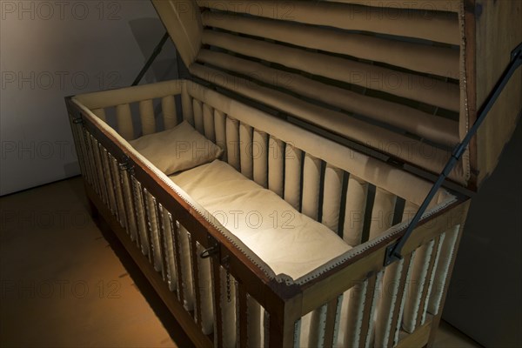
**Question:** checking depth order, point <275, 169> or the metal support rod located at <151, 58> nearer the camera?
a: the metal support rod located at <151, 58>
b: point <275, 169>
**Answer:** b

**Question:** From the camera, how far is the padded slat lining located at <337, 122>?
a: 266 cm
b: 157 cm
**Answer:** a

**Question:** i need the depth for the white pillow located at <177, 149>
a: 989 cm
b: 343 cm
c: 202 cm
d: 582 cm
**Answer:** b

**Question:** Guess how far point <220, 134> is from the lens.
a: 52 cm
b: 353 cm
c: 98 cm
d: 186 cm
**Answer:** b

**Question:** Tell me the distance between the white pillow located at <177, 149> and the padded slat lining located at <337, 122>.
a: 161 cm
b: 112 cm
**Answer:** b

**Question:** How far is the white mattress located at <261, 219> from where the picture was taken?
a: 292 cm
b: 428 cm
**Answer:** a

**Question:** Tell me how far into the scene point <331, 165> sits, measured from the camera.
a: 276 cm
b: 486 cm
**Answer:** a

